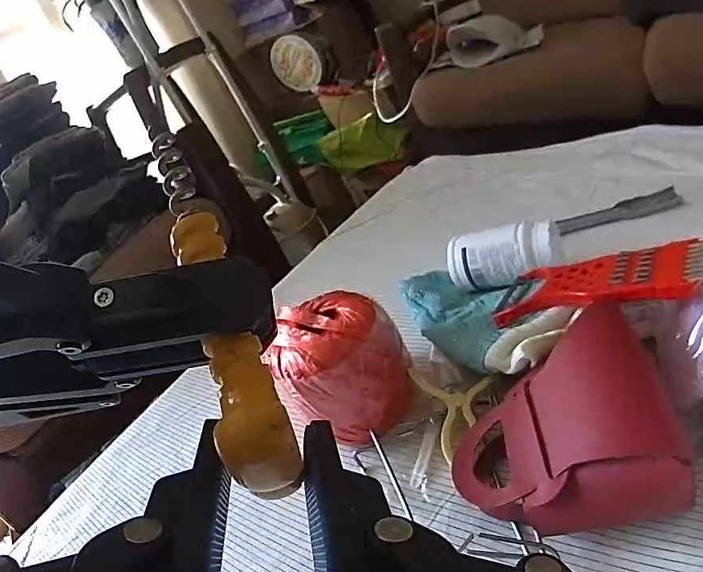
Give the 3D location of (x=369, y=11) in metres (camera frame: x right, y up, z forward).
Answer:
(0.112, 1.087, 1.770)

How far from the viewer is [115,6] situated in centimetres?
114.3

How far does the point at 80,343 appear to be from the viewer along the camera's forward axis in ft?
0.33

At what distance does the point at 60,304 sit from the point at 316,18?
6.152 feet

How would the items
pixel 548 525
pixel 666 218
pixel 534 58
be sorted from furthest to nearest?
1. pixel 534 58
2. pixel 666 218
3. pixel 548 525

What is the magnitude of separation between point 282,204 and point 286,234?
0.403 ft

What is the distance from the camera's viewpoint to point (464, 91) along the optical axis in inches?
42.85

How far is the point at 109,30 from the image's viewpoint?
1197mm

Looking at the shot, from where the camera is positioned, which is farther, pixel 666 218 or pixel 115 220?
pixel 115 220

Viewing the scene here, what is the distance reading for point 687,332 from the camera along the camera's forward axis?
0.23m

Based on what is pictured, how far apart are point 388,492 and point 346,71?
1665 mm

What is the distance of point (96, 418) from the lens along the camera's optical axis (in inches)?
32.72

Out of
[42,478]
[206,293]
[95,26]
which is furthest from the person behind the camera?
[95,26]

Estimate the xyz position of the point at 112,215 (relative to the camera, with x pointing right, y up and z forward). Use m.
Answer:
(-0.516, 0.160, 0.991)

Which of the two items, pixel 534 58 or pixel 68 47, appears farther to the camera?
pixel 68 47

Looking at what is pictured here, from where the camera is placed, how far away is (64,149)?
1.00 meters

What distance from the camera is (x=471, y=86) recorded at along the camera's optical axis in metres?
1.07

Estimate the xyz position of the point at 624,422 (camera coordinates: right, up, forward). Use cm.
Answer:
(12.7, -5.9, 19.6)

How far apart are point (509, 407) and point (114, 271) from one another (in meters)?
0.85

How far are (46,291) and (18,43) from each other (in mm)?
1726

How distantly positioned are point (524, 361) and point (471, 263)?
13.5 centimetres

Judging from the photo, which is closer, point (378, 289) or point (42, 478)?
point (378, 289)

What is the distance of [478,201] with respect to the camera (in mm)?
558
